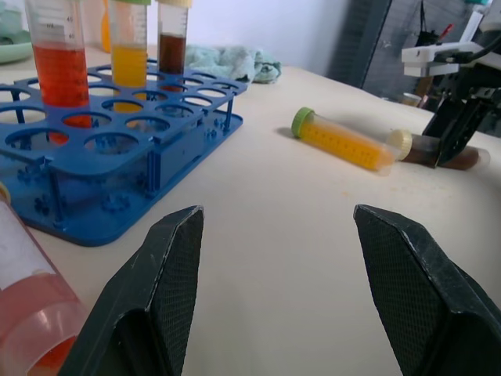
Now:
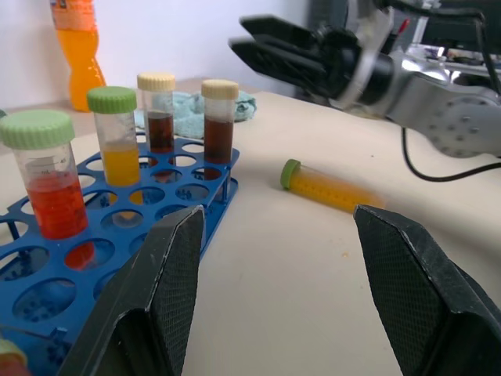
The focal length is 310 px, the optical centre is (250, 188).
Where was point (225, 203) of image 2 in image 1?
[226, 130]
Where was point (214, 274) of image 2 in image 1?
[204, 180]
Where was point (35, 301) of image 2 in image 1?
[21, 143]
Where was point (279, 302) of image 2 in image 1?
[263, 210]
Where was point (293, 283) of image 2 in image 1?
[282, 199]
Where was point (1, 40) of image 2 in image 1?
out of view
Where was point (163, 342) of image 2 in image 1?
on the gripper
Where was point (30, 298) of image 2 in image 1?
[18, 140]
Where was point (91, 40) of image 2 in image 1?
out of view
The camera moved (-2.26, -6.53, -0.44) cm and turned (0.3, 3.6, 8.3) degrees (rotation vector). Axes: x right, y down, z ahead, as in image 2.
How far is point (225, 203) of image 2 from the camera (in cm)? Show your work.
Match in image 1: (226, 130)
Lens distortion: small
Corrected for the turn = (226, 130) rotated by (-0.3, -3.6, -8.3) degrees = (198, 137)
Disparity in y = 137 − 203 = -66 px
Pixels from centre = 137 − 188 = -51 px
Depth = (focal length × move down − pixels from centre × move ahead) ÷ disparity = (310 × (-6.53) − (-51) × (-0.44)) ÷ (-66) = (-2024.3 − 22.44) ÷ (-66) = -2046.74 ÷ (-66) = 31.0 cm
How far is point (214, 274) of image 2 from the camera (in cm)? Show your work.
Match in image 1: (204, 180)
Lens distortion: small
Corrected for the turn = (204, 180) rotated by (-0.3, -3.6, -8.3) degrees = (183, 190)
Disparity in y = 190 − 274 = -84 px
Pixels from centre = 190 − 188 = 2 px
Depth = (focal length × move down − pixels from centre × move ahead) ÷ disparity = (310 × (-6.53) − 2 × (-0.44)) ÷ (-84) = (-2024.3 − (-0.88)) ÷ (-84) = -2023.42 ÷ (-84) = 24.1 cm
